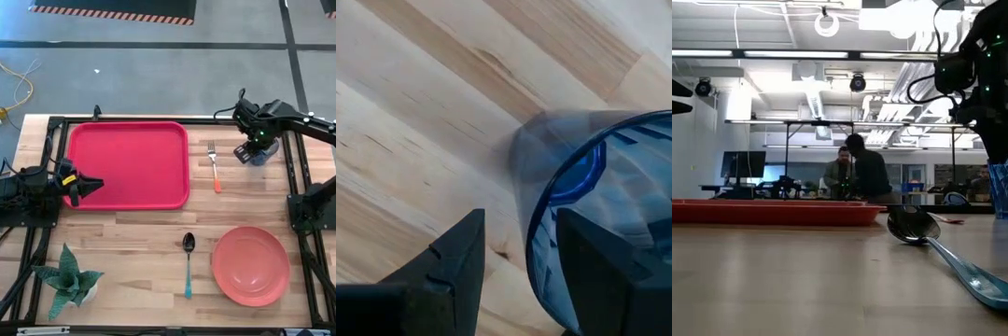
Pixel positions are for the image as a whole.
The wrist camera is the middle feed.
remaining fingertip advance to the blue cup located at 648,204 (centimetres): 7.3
left/right shift for the blue cup located at 648,204 (centimetres): right by 8.5
